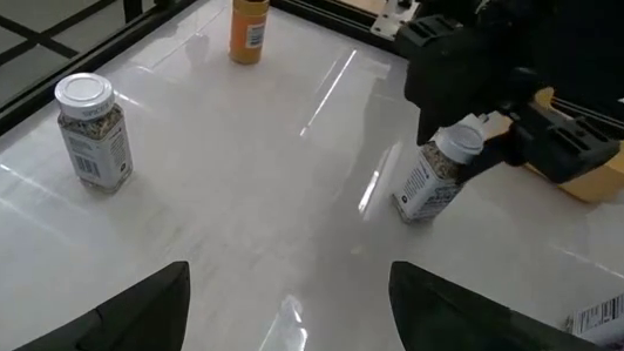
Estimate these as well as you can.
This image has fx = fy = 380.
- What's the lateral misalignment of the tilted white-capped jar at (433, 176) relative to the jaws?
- 151 mm to the right
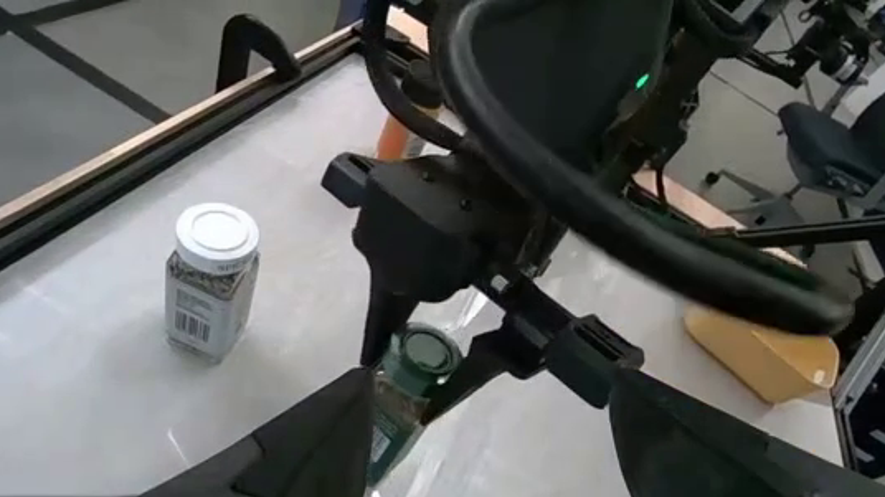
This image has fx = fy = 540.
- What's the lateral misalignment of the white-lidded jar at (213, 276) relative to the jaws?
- 145 mm to the left
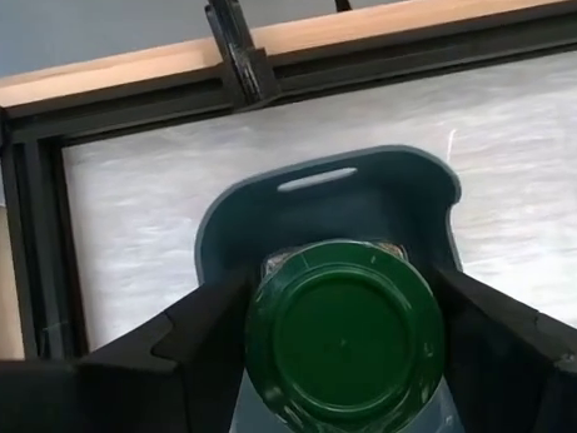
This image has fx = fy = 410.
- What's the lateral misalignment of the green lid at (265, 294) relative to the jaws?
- 18 mm to the left
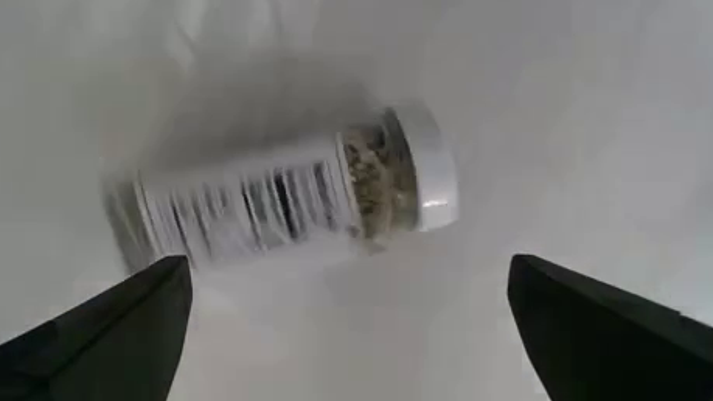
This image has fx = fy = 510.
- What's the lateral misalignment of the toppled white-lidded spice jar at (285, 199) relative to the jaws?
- 17 mm to the left
